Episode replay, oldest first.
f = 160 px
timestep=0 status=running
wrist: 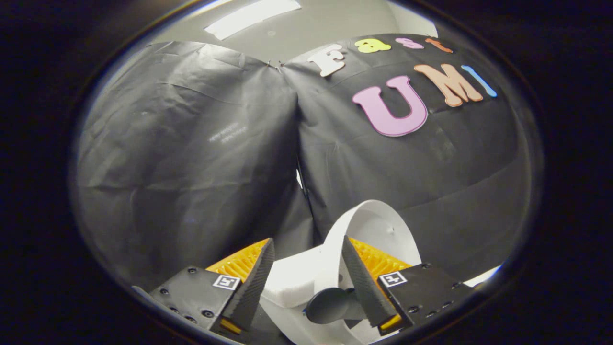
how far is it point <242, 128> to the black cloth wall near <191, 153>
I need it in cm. 21 cm
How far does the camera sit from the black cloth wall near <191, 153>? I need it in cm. 34 cm
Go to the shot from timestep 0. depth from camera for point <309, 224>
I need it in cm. 56 cm
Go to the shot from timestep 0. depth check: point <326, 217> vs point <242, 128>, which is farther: Point <326, 217>
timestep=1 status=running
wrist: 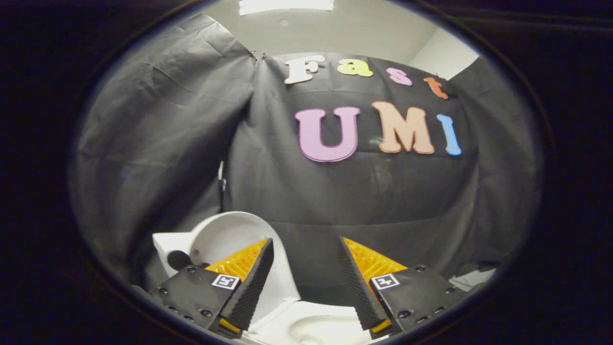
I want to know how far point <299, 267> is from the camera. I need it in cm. 60 cm
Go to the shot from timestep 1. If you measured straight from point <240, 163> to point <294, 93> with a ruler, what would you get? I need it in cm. 48 cm
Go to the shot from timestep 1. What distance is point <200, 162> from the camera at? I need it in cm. 50 cm
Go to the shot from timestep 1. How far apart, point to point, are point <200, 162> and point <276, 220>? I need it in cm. 42 cm
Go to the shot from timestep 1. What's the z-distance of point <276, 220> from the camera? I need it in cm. 65 cm
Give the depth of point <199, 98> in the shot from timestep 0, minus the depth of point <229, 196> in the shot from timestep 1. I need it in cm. -26 cm
